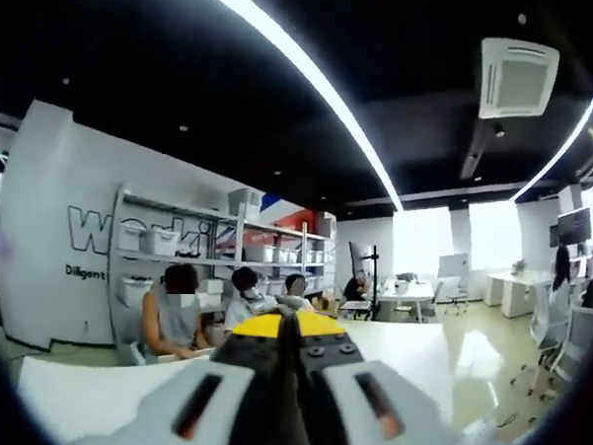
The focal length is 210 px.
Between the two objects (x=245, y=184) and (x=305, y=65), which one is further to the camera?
(x=245, y=184)

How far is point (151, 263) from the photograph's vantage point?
1633mm

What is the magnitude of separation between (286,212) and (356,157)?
6.442ft

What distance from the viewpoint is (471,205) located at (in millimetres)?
4146

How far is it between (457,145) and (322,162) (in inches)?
90.29

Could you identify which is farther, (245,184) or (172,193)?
(245,184)

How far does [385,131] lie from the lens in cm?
238.8

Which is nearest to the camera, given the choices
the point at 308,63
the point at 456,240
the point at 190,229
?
the point at 308,63

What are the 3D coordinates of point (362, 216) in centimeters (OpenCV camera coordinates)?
(181.7, -15.8, 554.4)

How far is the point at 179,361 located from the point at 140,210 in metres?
1.650

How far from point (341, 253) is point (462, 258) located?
3.384 metres

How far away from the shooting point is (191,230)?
6.683 feet

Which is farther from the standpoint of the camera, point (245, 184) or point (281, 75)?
point (245, 184)

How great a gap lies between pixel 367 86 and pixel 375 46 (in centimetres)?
51.2

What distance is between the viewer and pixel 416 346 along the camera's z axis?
611mm

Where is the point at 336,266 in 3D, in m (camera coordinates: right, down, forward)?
(1.123, 1.240, 5.652)

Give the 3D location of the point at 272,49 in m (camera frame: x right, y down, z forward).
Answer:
(-0.217, -1.541, 1.380)

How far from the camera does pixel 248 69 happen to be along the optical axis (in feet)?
5.158

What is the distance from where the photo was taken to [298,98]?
2.010 meters

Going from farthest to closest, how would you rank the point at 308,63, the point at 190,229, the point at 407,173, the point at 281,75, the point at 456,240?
1. the point at 456,240
2. the point at 407,173
3. the point at 190,229
4. the point at 281,75
5. the point at 308,63

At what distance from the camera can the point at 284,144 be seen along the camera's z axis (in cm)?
281.5

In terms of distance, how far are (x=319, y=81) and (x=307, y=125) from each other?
41.07 inches

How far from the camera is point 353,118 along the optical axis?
6.273 feet
